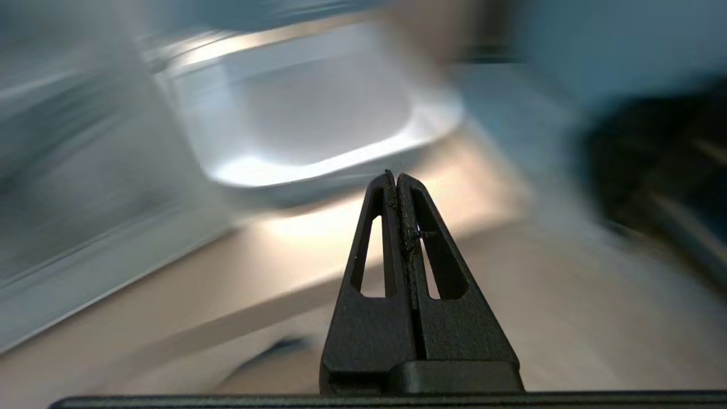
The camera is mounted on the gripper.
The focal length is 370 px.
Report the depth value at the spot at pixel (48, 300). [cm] The depth at the spot at pixel (48, 300) is 40.1 centimetres.
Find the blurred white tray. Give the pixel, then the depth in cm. (341, 165), 52.1 centimetres
